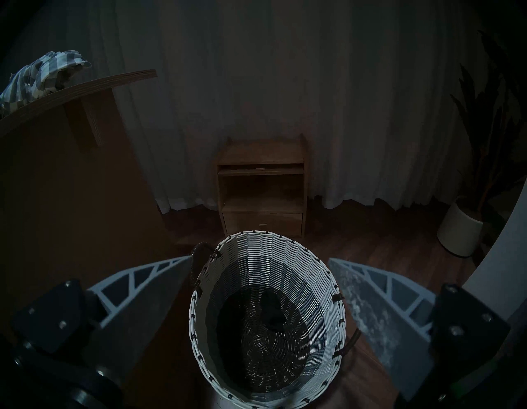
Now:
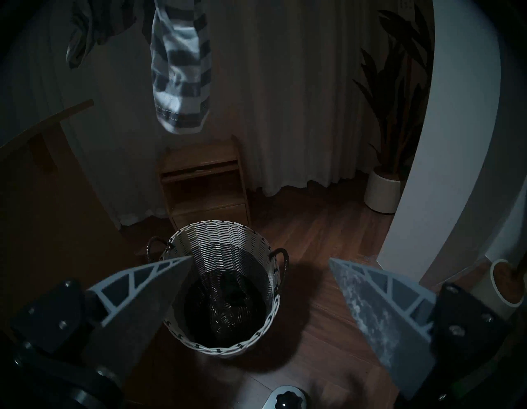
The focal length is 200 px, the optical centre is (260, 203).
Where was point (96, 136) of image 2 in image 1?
[160, 114]
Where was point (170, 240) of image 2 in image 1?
[218, 247]
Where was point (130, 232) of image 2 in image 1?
[177, 216]
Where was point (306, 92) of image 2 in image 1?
[395, 98]
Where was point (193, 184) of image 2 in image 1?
[249, 180]
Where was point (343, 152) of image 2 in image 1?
[423, 173]
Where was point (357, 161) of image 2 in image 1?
[436, 186]
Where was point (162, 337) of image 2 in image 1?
[187, 341]
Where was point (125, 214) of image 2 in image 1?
[176, 197]
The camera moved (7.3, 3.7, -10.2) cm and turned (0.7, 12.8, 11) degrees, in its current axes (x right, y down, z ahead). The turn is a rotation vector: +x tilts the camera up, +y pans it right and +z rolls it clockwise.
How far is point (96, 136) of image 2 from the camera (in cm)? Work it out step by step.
Same point in image 1: (160, 114)
Lens distortion: too large to triangulate
Depth by eye ≈ 92.2 cm
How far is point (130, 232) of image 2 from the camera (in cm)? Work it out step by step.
Same point in image 1: (177, 216)
Lens distortion: too large to triangulate
Depth by eye ≈ 116.1 cm
